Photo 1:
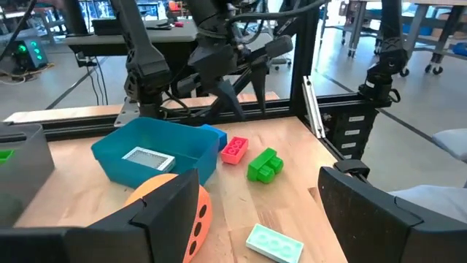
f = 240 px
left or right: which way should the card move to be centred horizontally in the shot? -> Right
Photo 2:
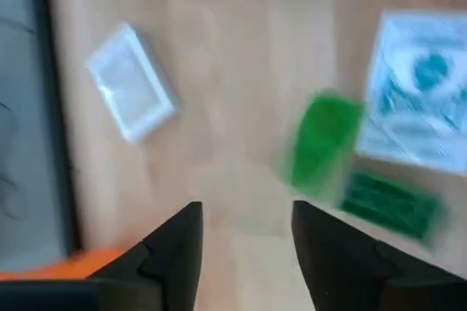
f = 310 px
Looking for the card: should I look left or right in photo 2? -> Right
